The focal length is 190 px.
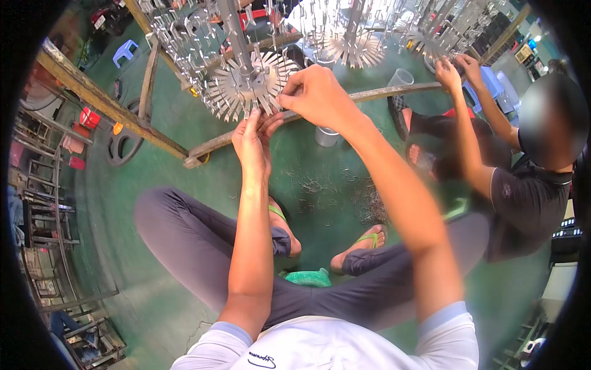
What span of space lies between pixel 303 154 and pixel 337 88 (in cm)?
54.6

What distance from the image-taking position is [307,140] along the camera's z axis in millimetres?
792

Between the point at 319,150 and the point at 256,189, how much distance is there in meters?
0.501

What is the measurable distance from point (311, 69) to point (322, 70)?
1.6 cm

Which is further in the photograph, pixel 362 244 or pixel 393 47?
pixel 393 47

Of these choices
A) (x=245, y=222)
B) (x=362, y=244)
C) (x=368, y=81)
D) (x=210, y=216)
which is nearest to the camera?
(x=245, y=222)

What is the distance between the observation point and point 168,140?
475 mm

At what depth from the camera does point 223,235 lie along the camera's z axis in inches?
15.45

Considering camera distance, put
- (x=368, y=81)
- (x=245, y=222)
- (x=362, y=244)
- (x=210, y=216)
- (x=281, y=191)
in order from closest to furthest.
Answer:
(x=245, y=222)
(x=210, y=216)
(x=362, y=244)
(x=281, y=191)
(x=368, y=81)

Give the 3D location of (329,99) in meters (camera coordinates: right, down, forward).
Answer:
(0.041, -0.109, 0.230)

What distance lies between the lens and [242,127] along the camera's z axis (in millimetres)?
337

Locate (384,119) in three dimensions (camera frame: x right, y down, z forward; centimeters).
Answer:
(42.9, -31.9, 84.1)

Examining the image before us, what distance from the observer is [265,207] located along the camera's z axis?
350 mm

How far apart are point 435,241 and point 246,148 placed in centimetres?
34.6

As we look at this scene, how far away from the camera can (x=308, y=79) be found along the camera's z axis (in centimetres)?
23.5

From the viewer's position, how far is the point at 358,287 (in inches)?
14.02

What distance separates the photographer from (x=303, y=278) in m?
0.553

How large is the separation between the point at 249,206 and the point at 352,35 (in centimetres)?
48.7

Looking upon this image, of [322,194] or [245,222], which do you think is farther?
[322,194]

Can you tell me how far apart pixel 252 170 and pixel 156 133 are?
1.187ft

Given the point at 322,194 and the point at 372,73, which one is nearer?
the point at 322,194

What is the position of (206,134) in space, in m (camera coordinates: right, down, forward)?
(-0.443, -0.235, 0.821)

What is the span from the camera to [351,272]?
1.830 ft
